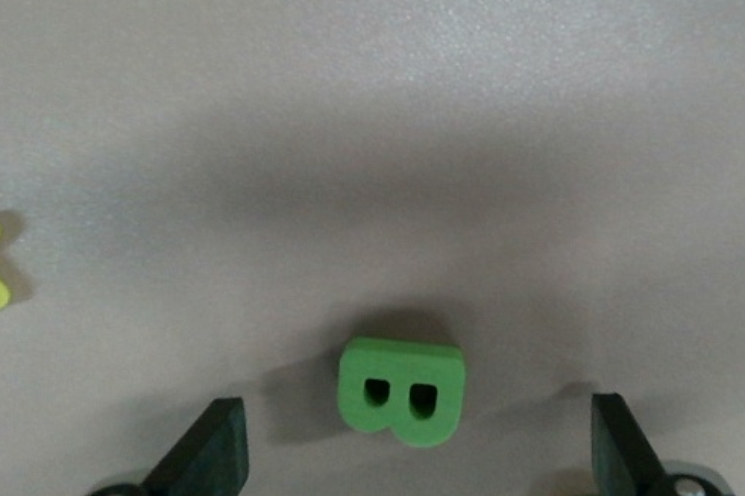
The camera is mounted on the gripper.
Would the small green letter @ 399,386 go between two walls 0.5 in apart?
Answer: no
